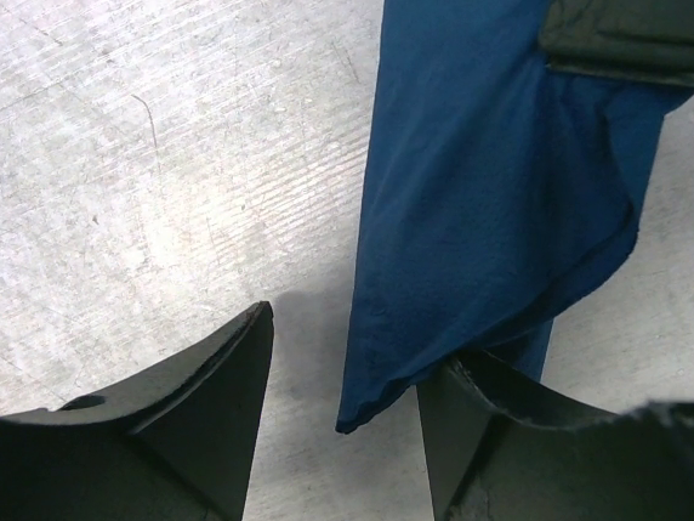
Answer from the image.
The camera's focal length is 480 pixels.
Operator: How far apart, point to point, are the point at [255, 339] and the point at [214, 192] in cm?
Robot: 5.6 cm
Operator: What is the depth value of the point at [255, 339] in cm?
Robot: 12.5 cm
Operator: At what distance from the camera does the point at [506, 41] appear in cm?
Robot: 9.5 cm
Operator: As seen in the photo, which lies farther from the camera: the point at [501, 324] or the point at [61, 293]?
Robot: the point at [61, 293]
